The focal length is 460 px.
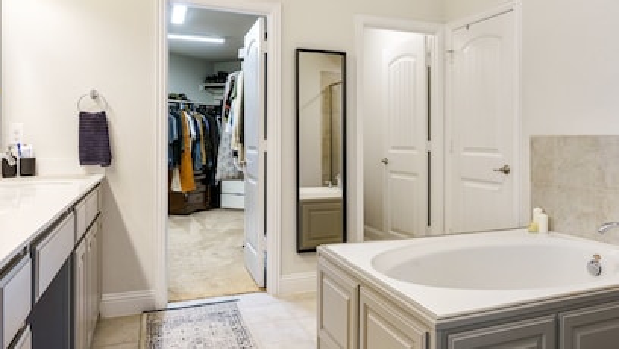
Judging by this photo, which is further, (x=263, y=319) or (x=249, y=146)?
(x=249, y=146)

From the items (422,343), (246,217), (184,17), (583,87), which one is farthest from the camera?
(184,17)

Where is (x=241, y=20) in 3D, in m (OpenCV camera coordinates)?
(-0.83, -1.93, 5.75)

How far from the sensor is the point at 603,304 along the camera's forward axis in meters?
1.73

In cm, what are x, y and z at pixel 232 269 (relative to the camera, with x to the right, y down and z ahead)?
(-64, 80, 413)

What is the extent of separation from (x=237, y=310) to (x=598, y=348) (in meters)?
2.14

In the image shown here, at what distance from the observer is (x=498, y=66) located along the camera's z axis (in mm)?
3111

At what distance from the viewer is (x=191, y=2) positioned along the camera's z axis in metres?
3.12

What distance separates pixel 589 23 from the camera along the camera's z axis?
242 centimetres

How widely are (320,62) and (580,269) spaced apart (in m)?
2.17

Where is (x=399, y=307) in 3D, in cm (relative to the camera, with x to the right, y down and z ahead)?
(33, 48, 170)

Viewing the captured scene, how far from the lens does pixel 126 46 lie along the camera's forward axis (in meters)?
3.04

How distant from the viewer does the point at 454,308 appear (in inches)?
61.0

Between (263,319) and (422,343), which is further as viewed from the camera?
(263,319)

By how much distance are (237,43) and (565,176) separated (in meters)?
5.48

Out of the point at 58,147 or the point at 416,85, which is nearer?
the point at 58,147

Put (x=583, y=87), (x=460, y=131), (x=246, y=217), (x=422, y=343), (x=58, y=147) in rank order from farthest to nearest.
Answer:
(x=246, y=217), (x=460, y=131), (x=58, y=147), (x=583, y=87), (x=422, y=343)

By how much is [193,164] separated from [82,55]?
12.2 ft

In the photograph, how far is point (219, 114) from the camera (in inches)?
308

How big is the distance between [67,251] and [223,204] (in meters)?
5.69

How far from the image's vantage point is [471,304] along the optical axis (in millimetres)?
1592

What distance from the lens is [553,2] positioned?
264cm

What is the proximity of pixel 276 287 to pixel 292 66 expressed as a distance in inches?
63.1
